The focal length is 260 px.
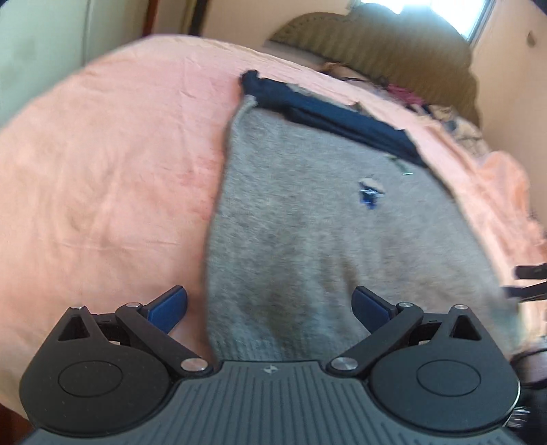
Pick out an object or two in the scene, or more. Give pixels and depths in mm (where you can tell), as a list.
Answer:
- pink sheet (102, 170): 171 mm
- grey knit garment (307, 233): 193 mm
- dark navy band (328, 116)

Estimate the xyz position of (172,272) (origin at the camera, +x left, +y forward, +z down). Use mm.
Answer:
(57, 141, 26)

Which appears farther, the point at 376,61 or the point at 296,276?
the point at 376,61

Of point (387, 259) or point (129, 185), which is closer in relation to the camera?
point (129, 185)

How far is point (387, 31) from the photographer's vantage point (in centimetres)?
110.8

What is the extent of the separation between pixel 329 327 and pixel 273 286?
0.042 m

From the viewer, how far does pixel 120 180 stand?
171 millimetres

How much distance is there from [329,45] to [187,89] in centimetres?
133.9

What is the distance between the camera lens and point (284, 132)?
300 mm

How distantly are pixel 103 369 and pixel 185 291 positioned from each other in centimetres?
8.0

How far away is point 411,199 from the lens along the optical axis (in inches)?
12.14

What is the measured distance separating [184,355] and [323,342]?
9.5 cm

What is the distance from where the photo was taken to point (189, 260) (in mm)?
150

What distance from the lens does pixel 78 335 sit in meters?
0.072

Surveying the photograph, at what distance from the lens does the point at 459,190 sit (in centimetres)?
43.5

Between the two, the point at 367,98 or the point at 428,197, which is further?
the point at 367,98

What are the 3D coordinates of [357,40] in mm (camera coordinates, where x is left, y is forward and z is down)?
(-529, 1175, -1133)

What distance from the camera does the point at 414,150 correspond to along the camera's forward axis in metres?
0.419
